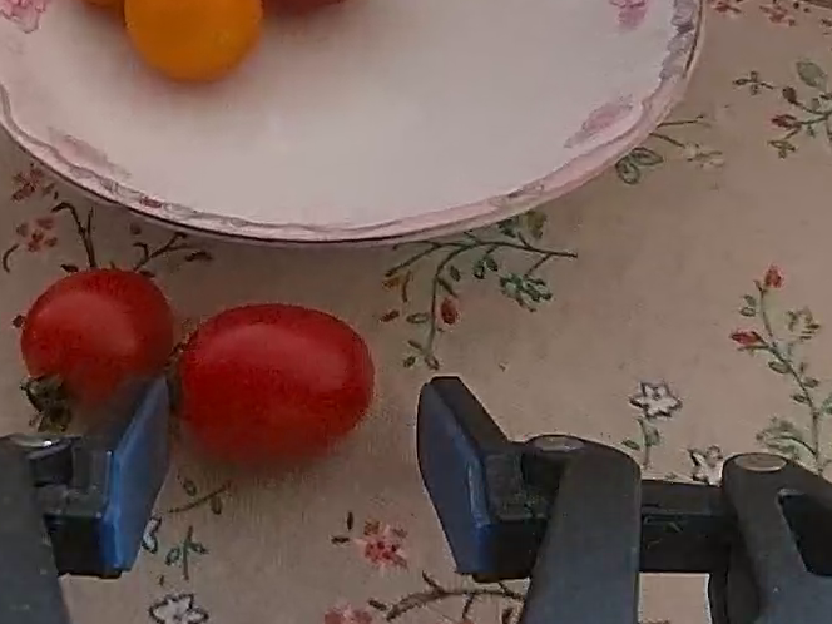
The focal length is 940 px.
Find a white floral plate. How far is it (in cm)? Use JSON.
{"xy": [521, 36], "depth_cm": 23.4}
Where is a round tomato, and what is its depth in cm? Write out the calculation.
Position in the image: (97, 330)
Edge pixels: (20, 348), (173, 325)
Apparent span = √((173 - 20)² + (348 - 325)²) = 155 px
Physical span ≈ 3.0 cm
Depth = focal length · physical span / apparent span = 940 · 3.0 / 155 = 18.2 cm
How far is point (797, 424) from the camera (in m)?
0.167
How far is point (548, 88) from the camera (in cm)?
21.8
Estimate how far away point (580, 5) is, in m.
0.234
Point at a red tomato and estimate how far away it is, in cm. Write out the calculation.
Position in the image: (271, 381)
Edge pixels: (275, 305), (275, 462)
Apparent span = 462 - 305 = 157 px
Physical span ≈ 2.5 cm
Depth = focal length · physical span / apparent span = 940 · 2.5 / 157 = 15.0 cm
